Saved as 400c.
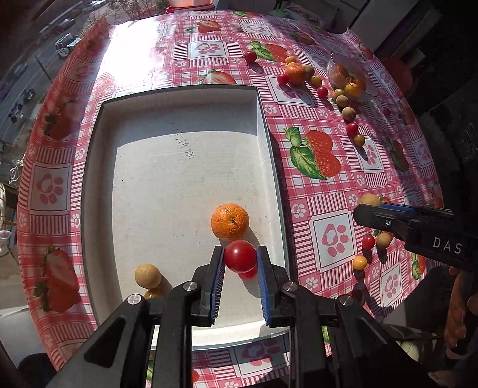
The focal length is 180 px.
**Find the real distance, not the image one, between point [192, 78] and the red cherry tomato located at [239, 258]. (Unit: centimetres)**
26.6

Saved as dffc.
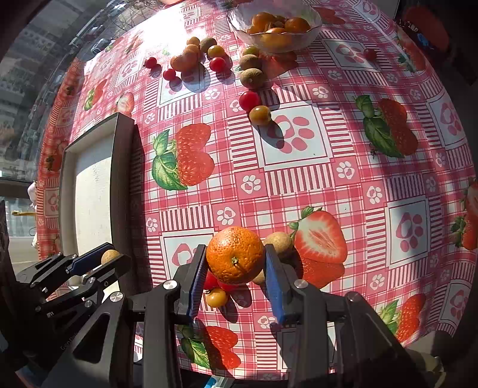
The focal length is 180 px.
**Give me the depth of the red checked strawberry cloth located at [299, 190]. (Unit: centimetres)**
16.7

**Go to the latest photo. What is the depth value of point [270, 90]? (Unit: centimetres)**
17.8

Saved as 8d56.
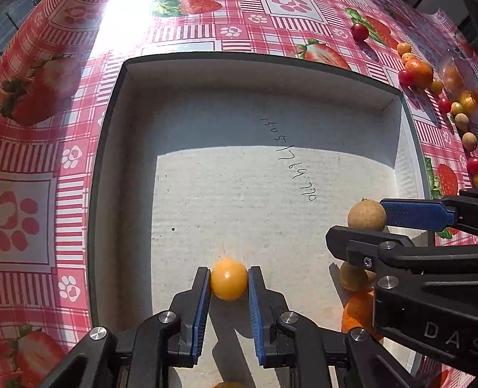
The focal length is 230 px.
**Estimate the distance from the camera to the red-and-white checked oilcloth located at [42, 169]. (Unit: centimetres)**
12.3

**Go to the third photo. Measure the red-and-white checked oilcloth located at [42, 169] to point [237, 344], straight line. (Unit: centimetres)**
18.4

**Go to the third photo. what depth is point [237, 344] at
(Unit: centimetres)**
11.5

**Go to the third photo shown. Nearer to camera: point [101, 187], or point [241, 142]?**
point [101, 187]

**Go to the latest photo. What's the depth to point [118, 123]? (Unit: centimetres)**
11.8

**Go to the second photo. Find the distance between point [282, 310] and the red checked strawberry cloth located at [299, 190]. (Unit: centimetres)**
12.4

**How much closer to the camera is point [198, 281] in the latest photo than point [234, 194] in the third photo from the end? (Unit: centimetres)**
9.9

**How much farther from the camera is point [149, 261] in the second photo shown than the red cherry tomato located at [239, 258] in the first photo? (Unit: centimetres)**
10.3

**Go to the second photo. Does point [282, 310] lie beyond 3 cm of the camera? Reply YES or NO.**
YES

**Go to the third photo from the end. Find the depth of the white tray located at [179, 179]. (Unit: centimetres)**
19.3

